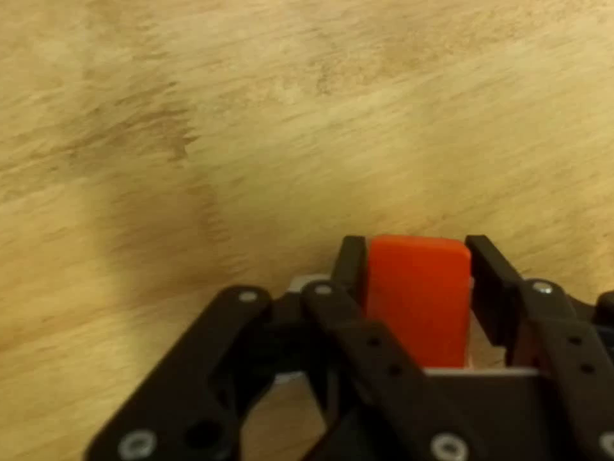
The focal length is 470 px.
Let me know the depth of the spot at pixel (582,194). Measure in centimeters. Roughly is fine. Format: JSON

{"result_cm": 17}

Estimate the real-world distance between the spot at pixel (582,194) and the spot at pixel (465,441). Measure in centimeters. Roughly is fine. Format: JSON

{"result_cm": 13}

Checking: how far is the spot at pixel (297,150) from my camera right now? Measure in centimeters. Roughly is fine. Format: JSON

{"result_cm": 16}

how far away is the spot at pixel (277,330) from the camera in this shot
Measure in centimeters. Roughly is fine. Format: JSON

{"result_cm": 12}

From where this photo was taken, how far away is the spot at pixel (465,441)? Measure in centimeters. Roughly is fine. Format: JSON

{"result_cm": 7}

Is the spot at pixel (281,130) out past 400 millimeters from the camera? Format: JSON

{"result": false}

